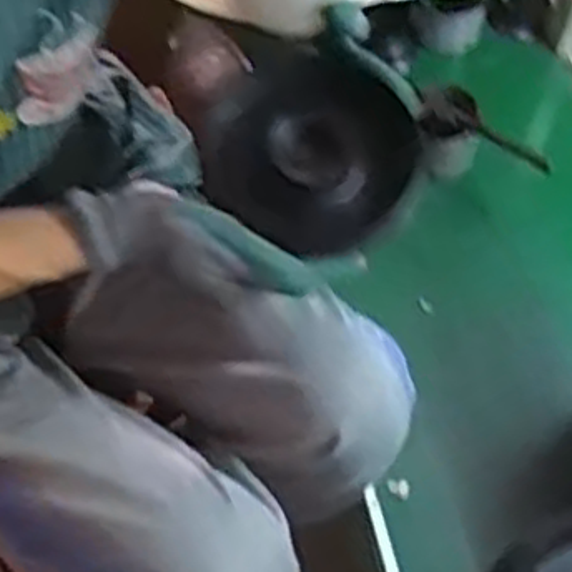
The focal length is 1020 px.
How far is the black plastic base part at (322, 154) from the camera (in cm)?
72.0
